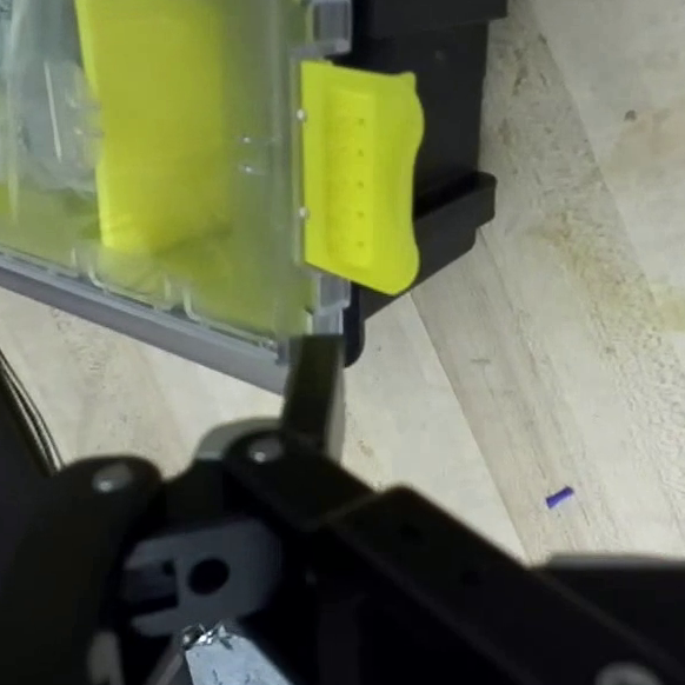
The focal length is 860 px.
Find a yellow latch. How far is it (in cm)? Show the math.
Position in the image: (360, 130)
Endpoints: (362, 71), (362, 284)
Size in pixels = 284 − 71 = 213 px
Real size ≈ 4.8 cm
Depth = focal length × real size / size in pixels = 860 × 4.8 / 213 = 19.4 cm
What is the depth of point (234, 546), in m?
0.113
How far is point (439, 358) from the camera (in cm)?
34.4
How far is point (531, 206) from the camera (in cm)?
30.1
